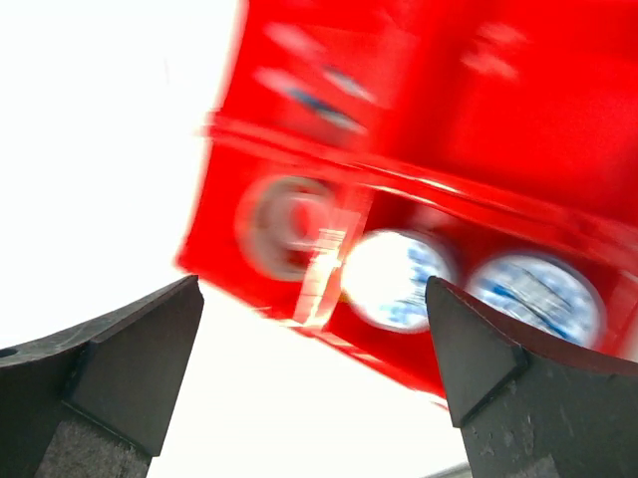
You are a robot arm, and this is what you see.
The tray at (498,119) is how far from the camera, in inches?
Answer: 11.0 inches.
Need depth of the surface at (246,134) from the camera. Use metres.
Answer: 0.286 metres.
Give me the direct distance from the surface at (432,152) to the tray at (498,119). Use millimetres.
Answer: 57 millimetres.
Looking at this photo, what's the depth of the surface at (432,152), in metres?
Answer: 0.274 metres.
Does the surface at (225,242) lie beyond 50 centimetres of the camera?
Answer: No.
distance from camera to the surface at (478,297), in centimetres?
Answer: 22.5 centimetres.
